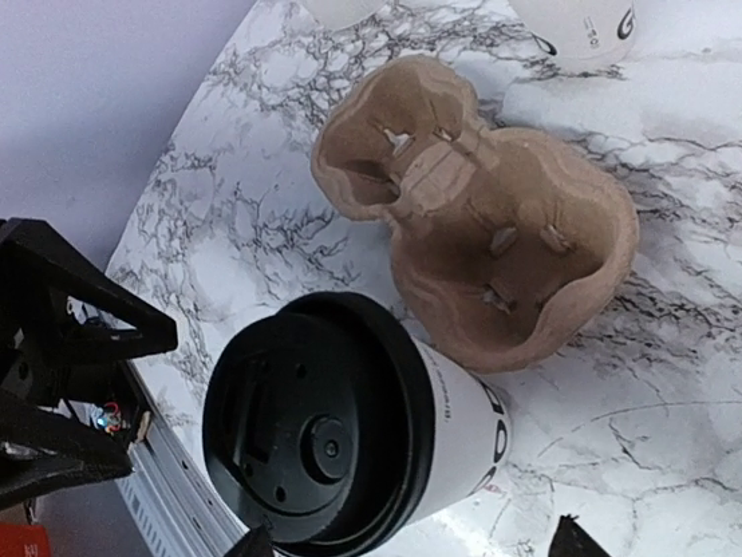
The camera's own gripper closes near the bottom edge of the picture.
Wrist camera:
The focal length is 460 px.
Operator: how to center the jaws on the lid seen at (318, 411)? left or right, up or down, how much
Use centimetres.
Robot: Correction is 2.6 centimetres left and 1.0 centimetres up.
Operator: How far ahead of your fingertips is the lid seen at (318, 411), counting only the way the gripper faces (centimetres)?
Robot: The lid seen at (318, 411) is 3.9 centimetres ahead.
